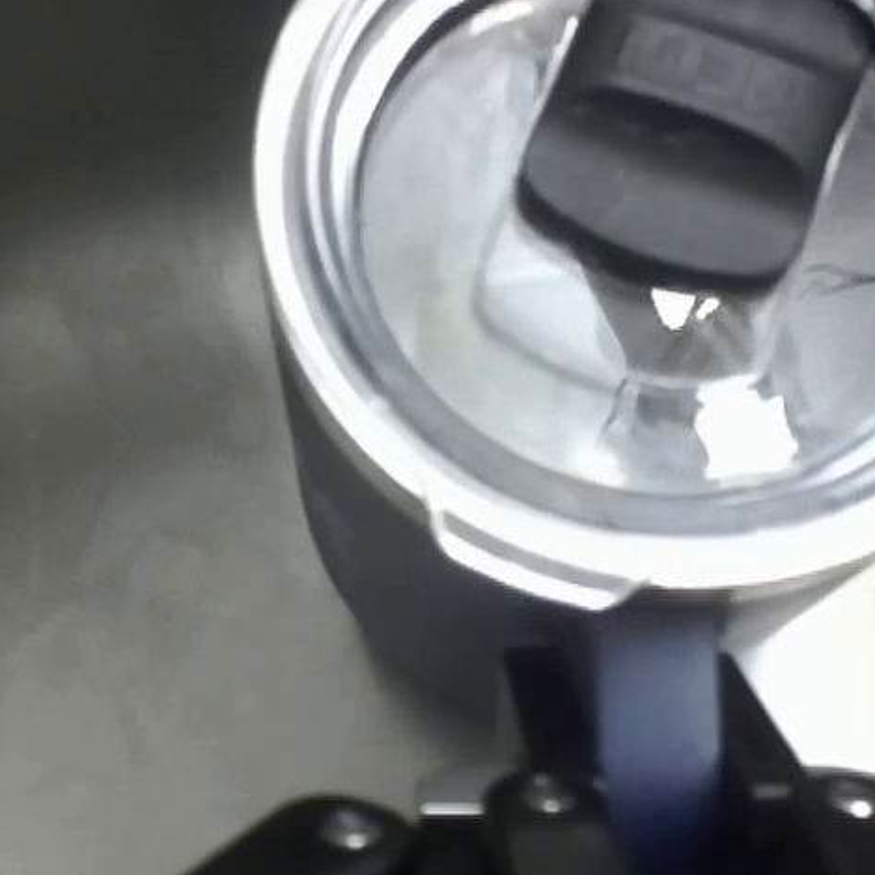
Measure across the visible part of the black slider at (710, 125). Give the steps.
True size ≈ 3.0 cm
Edges: (559, 72), (825, 167)
Size in the image = √((825 - 559)² + (167 - 72)²) = 282 px
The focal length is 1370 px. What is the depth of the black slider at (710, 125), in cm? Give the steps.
Distance = focal length · true size / size in the image = 1370 · 3.0 / 282 = 14.6 cm
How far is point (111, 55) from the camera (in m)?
0.270
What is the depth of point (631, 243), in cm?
14.5
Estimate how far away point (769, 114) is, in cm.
14.4
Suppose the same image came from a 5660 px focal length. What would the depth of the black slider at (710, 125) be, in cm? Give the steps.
Distance = focal length · true size / size in the image = 5660 · 3.0 / 282 = 60.2 cm
